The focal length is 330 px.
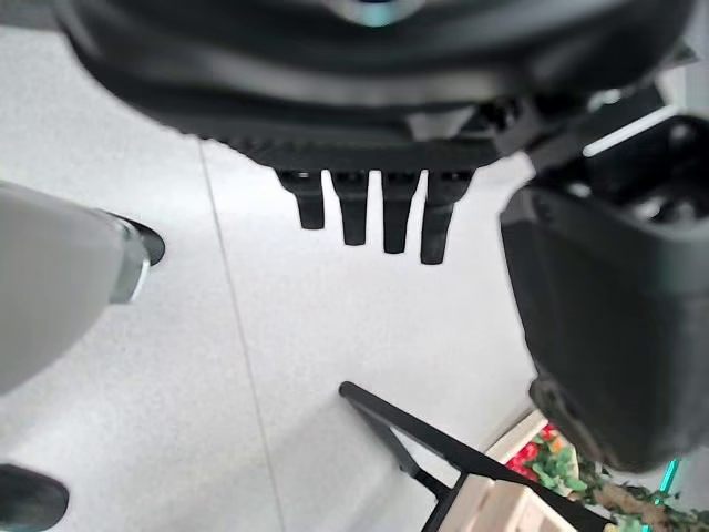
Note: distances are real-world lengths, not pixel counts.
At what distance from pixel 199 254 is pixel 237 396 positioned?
0.23 m

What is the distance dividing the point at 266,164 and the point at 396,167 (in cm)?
3.4

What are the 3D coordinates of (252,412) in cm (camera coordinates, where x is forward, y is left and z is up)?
(56.0, 19.7, -22.9)

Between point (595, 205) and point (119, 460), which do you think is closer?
point (595, 205)

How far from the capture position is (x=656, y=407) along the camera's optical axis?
0.07 m

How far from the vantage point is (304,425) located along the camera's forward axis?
2.043 feet

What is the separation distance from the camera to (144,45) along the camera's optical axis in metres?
0.05

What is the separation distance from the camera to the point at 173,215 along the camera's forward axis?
1.583 feet

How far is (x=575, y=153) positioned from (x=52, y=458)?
604 mm

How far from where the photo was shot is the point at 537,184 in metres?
0.07

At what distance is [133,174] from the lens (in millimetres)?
453

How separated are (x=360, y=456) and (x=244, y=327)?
15.19 inches

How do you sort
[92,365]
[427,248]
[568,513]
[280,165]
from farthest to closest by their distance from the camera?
[92,365], [568,513], [427,248], [280,165]

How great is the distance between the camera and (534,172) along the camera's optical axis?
70 mm

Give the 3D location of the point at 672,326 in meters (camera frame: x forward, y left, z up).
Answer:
(0.061, -0.055, -0.009)

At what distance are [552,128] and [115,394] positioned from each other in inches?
22.30

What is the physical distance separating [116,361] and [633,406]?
21.65 inches

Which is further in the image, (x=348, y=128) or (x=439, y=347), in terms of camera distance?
(x=439, y=347)

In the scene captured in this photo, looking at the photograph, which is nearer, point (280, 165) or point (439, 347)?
point (280, 165)

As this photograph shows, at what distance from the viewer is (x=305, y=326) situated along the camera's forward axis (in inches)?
24.40

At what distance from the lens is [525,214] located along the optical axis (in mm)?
73

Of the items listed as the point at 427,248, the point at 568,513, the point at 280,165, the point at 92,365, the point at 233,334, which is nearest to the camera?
the point at 280,165

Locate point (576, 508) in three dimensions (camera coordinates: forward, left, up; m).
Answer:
(0.342, -0.211, -0.238)
